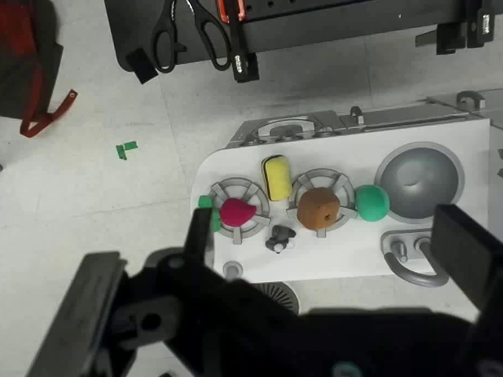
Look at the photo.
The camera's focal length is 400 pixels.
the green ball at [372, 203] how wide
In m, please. roughly 0.068 metres
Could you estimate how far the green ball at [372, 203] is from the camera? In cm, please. roughly 74.7 centimetres
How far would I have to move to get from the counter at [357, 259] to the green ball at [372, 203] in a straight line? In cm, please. roughly 16.1 centimetres
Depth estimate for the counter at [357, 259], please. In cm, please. roughly 85.0 centimetres
